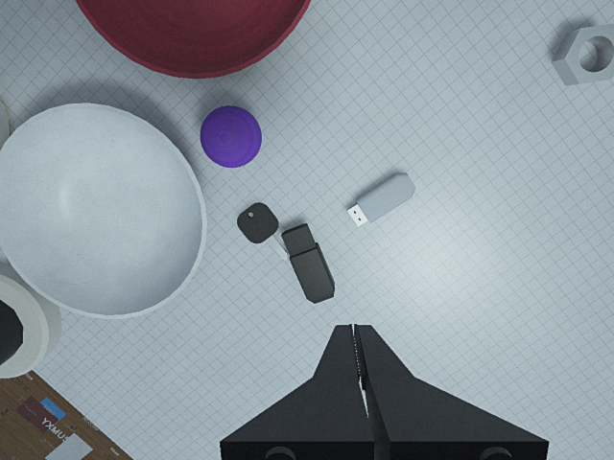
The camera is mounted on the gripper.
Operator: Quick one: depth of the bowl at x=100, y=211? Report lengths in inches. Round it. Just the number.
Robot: 12
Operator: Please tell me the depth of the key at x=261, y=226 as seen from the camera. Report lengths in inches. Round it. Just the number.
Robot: 12
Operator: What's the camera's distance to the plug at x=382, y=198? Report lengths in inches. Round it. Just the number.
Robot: 12
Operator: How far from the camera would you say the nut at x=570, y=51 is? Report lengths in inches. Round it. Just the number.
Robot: 10
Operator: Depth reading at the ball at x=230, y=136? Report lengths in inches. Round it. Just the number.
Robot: 10
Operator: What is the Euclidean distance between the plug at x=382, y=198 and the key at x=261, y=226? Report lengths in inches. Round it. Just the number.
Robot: 3
